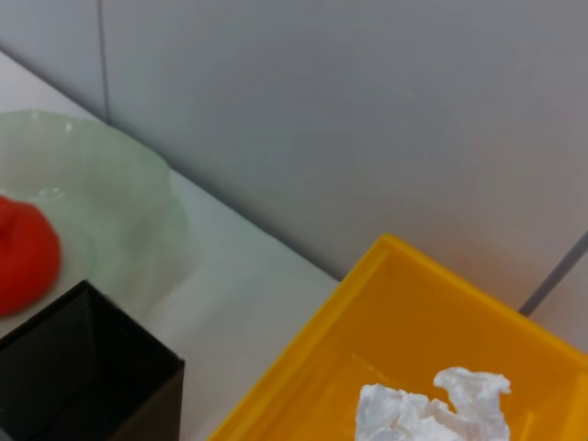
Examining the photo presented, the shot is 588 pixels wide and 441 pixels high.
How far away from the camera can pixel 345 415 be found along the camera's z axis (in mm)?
368

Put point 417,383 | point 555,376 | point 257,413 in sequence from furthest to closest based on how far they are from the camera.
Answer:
point 417,383 → point 555,376 → point 257,413

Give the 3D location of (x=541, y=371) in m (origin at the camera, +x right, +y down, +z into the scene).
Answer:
(0.139, 0.087, 0.324)

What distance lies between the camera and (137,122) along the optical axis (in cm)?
50.6

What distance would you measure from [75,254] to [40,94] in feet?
0.665

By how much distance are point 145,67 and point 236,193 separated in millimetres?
125

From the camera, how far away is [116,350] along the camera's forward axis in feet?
0.991

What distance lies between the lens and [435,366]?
1.210 ft

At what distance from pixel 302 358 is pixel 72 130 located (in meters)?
0.284

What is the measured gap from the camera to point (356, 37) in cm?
32.5

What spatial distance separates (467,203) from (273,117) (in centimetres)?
14.9

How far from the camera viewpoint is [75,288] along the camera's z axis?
0.924 ft

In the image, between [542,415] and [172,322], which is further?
[172,322]

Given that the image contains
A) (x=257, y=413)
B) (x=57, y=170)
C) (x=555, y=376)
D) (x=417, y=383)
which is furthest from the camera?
(x=57, y=170)

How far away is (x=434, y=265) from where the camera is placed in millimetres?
326

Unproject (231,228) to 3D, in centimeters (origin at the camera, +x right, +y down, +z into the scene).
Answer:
(-5.7, 0.6, 46.5)

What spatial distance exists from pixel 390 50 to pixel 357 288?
13.6 centimetres

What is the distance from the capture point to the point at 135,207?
43.7 cm

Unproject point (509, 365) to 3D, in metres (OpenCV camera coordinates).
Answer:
(0.125, 0.086, 0.336)

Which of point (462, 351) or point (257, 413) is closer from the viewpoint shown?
point (257, 413)

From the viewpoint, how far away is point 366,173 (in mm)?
381

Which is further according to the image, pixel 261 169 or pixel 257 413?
pixel 261 169

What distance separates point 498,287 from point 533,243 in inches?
1.80
